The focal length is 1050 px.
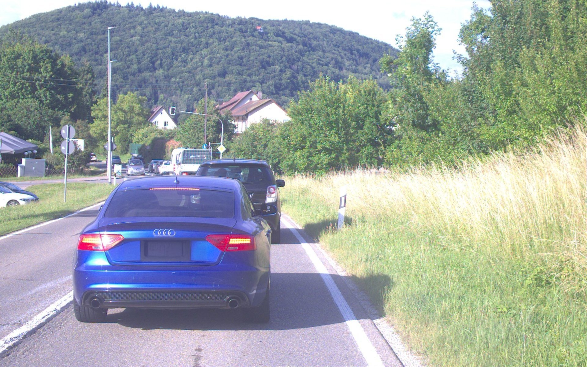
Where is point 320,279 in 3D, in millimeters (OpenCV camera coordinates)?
(382, 1310, 13868)

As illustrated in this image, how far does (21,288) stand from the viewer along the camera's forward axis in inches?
498

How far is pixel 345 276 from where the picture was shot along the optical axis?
14469 mm

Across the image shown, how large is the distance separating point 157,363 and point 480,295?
4085 millimetres

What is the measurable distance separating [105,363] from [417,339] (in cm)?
275

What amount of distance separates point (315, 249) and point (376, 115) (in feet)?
187

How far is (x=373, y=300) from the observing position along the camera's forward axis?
12.0 meters

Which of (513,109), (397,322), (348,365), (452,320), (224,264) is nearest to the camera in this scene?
(348,365)

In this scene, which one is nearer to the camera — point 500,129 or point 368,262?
point 368,262

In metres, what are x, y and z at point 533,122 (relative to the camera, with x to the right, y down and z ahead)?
(5.74, -1.36, 24.86)

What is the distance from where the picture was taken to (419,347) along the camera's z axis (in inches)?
344

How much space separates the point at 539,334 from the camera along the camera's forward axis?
27.2ft

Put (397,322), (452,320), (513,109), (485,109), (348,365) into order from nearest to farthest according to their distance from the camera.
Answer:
(348,365) → (452,320) → (397,322) → (513,109) → (485,109)

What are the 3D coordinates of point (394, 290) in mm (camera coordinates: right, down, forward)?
(1167, 1236, 11819)

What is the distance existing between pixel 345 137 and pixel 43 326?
5291 centimetres

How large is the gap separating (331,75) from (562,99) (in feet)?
139

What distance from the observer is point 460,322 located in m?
9.33

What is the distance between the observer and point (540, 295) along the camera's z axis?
1099 cm

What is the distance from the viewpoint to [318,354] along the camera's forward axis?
8502 millimetres

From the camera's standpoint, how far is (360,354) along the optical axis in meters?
8.52

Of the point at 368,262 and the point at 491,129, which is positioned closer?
the point at 368,262

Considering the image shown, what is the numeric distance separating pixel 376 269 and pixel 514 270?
2.06 metres

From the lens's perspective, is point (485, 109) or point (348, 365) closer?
point (348, 365)
